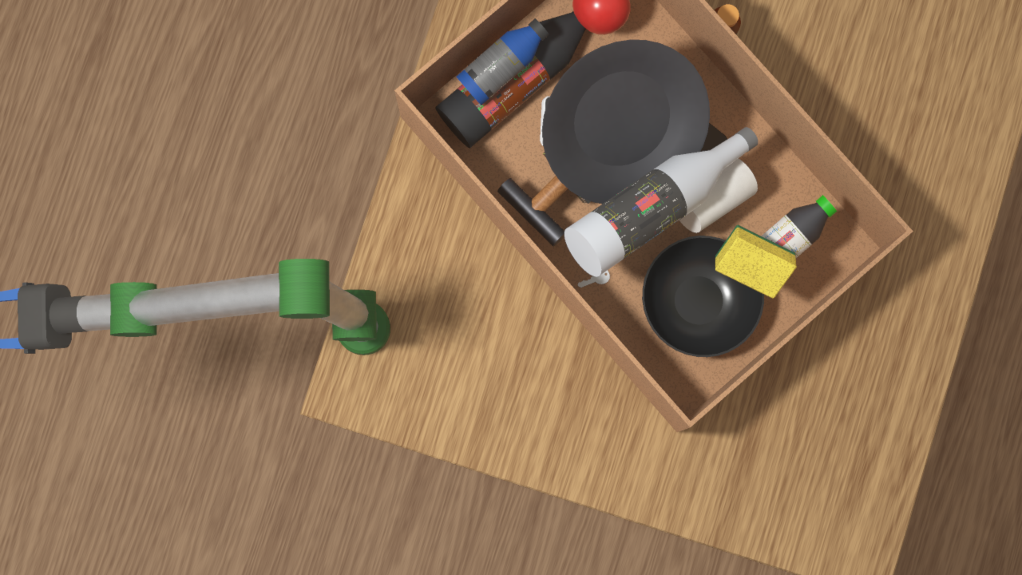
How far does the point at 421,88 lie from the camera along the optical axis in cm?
248.5

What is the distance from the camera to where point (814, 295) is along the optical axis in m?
2.549

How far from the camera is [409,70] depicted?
345.7cm

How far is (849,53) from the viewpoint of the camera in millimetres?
2595

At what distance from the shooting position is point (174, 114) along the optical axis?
11.292 feet

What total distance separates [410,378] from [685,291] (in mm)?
409

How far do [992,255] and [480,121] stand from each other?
53.03 inches

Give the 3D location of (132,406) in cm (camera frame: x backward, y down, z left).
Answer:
(-337.4, 22.5, 71.6)

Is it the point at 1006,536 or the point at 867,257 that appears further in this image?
the point at 1006,536

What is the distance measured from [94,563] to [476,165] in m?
1.267

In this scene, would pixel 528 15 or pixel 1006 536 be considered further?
pixel 1006 536

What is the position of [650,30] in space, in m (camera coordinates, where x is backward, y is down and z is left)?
(-2.593, -0.372, -0.202)

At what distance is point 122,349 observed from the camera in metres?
3.387

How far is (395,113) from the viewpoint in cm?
344.7

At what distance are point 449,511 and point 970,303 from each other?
1184 mm

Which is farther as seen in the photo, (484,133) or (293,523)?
(293,523)

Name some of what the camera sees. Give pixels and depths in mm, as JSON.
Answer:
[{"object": "cup", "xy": [723, 196], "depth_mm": 2458}, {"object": "key", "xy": [596, 279], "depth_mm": 2545}]

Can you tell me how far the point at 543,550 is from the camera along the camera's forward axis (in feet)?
10.994
